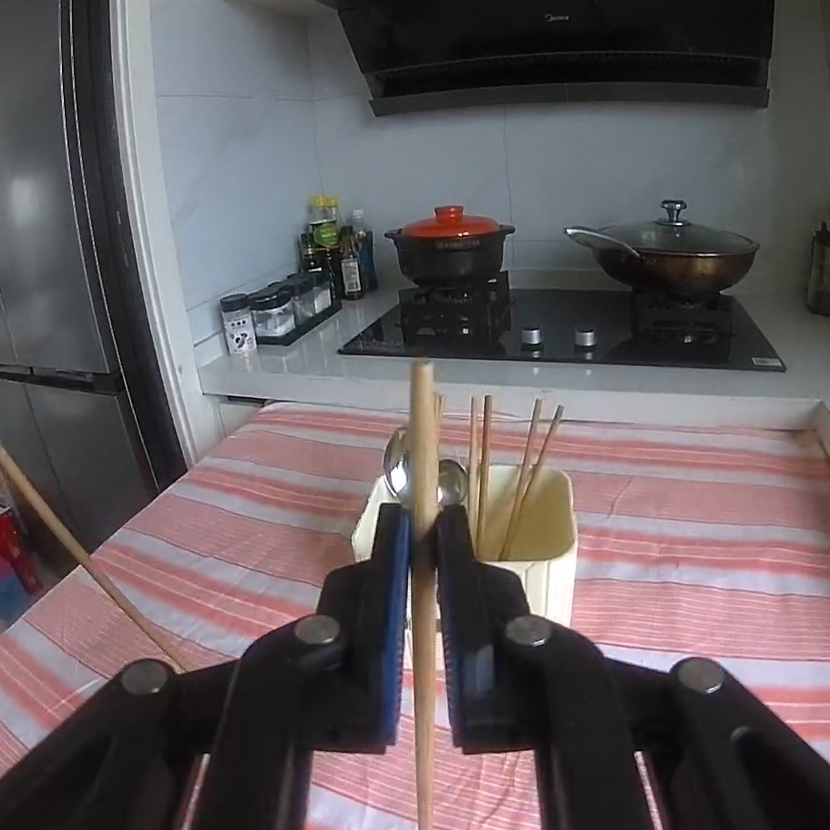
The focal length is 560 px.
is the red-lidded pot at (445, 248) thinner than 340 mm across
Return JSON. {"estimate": true}
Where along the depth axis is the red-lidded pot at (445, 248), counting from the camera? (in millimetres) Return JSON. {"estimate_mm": 1001}
